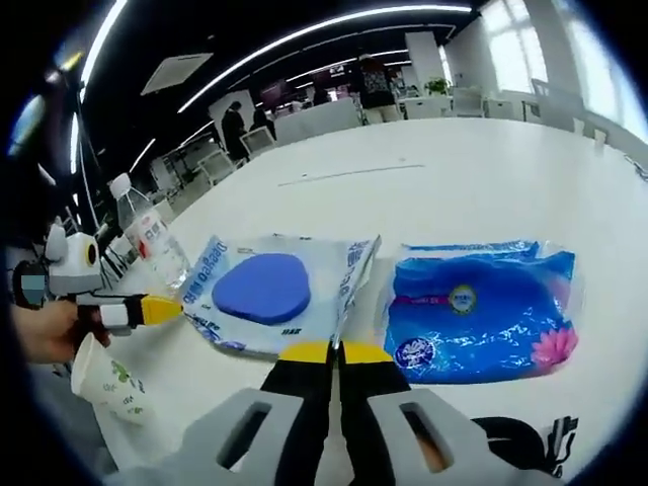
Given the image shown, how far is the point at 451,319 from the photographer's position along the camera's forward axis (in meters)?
0.107

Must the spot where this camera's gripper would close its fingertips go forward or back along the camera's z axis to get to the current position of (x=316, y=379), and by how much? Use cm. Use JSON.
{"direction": "back", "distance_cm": 5.9}

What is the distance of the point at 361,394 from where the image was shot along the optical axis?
0.061 meters

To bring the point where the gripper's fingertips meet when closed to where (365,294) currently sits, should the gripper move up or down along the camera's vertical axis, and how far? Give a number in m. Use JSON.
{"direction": "up", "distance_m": 0.019}

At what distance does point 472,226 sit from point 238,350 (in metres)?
0.236

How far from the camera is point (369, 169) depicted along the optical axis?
0.357 metres

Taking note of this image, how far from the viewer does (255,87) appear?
12.786 feet

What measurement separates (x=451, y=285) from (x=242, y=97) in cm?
581.4

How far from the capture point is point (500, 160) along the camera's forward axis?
269 millimetres

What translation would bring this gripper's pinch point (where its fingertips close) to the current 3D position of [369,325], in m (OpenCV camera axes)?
(0.013, -0.002, 0.008)

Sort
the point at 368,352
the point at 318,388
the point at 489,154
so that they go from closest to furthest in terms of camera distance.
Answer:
the point at 318,388 < the point at 368,352 < the point at 489,154

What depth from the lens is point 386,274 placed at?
0.546 ft

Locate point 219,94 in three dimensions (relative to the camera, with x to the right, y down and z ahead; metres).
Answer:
(-2.822, -3.754, 3.698)

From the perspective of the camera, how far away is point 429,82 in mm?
2276

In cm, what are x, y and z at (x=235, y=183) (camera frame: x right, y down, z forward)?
(-32.2, -20.6, 62.6)

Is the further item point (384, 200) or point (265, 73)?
point (265, 73)

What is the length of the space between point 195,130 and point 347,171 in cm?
553.3

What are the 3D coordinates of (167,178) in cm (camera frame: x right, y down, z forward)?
(-389.0, -159.4, 369.3)

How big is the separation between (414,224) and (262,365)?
0.610ft

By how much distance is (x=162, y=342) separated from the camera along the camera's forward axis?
0.539ft

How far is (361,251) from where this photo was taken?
0.540ft

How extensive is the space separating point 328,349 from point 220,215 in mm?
422

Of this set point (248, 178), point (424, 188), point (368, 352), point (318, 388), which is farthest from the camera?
point (248, 178)

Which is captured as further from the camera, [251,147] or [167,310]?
[251,147]

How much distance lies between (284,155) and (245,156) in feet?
8.285

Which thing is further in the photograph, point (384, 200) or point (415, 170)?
point (415, 170)

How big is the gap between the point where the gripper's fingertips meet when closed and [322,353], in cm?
4.4
